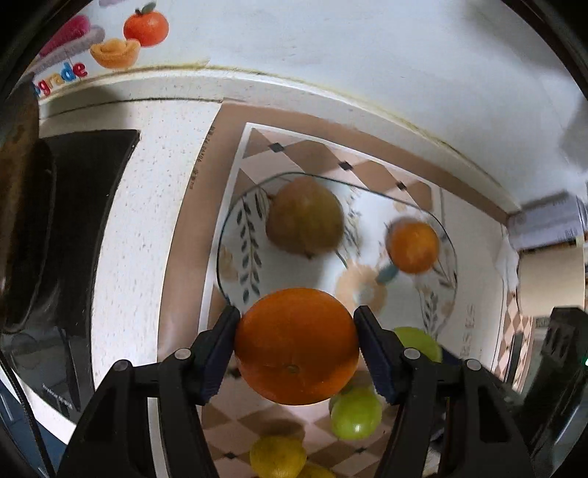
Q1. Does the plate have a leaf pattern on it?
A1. Yes, the white plate is decorated with leaves.

Q2. how far between the brown pear at (305,217) and pixel (457,225)
A2. 11.2 inches

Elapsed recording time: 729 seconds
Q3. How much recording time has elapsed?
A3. The elapsed recording time is 729 seconds.

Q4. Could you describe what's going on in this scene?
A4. A black gripper is holding a round orange fruit above a table with a brown and white checkered mat. Below it is a white plate with a leaf pattern, carrying a brownish pear-like fruit and a small orange one. Green and yellow fruits sit nearby, and there is a dark tray-like object on the left.

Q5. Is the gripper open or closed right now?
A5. Closed around an orange fruit.

